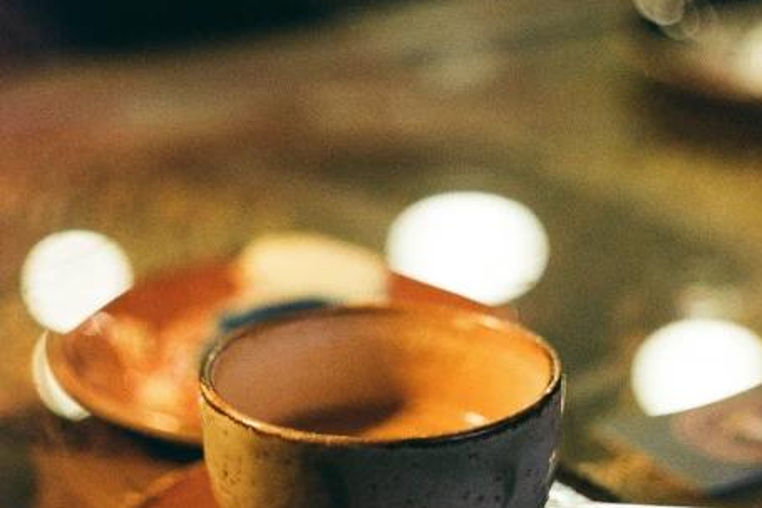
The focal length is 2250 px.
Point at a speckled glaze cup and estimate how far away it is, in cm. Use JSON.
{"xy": [381, 455], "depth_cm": 55.1}
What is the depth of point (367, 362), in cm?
64.0
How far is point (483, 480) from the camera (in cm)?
56.4
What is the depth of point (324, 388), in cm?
63.1
